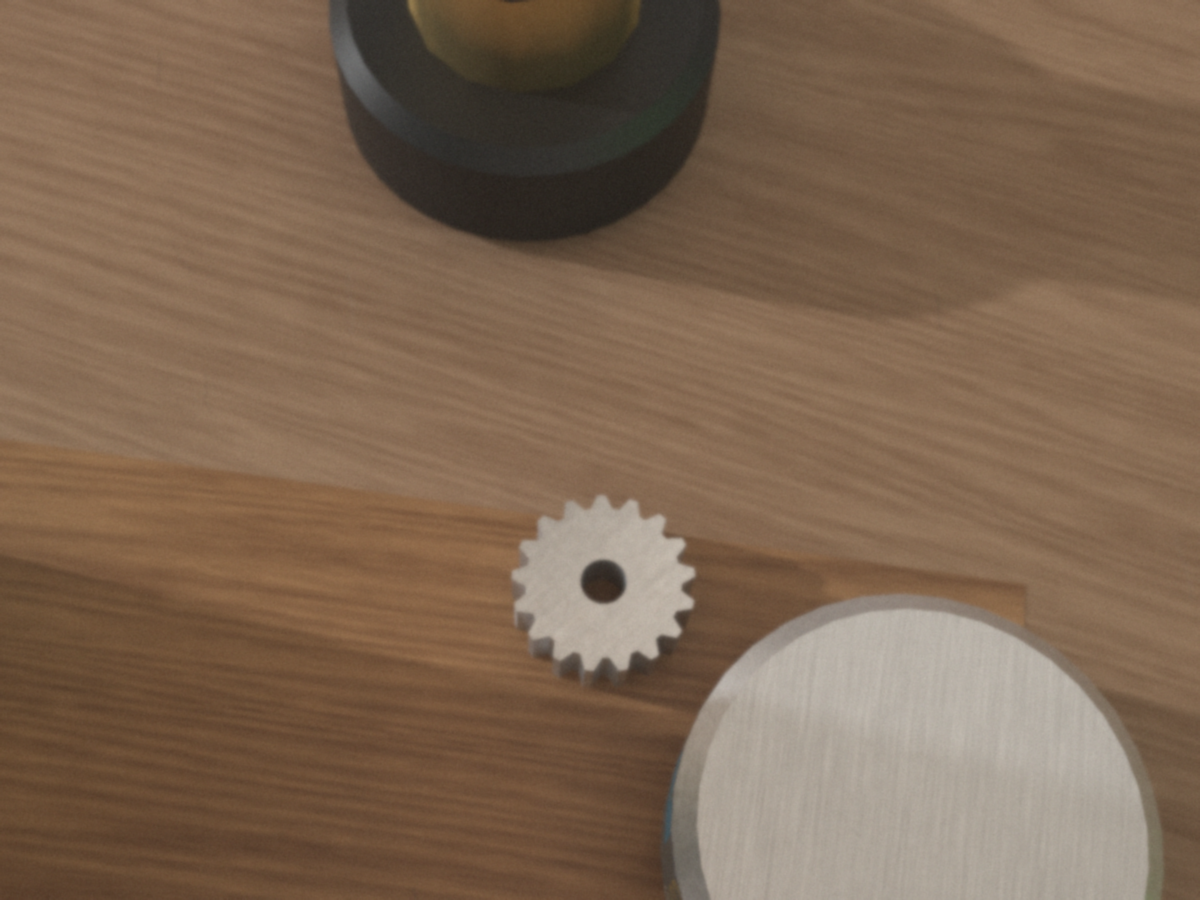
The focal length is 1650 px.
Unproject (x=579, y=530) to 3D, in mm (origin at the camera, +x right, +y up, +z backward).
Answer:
(-4, -16, -321)

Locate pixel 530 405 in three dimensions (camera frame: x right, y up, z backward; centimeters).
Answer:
(-1.5, 0.9, -34.5)

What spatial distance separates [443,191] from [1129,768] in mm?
174

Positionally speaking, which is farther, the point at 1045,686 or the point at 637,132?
the point at 637,132

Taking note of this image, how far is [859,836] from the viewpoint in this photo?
0.28 meters

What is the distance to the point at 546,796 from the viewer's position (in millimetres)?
315

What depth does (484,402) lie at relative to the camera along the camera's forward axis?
34.5cm

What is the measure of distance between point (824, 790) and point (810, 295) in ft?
0.39

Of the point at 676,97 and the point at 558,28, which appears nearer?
the point at 558,28

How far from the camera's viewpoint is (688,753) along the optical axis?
287 mm

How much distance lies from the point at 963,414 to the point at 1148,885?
0.353ft

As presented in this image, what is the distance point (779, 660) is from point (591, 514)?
0.05 m

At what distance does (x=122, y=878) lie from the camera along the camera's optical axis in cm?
30.7

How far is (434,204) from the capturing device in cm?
35.0

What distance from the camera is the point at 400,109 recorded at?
1.085ft

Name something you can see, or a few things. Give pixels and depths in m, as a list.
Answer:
- gear (616,561): 0.319 m

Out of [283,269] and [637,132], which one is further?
[283,269]

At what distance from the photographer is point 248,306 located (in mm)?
352
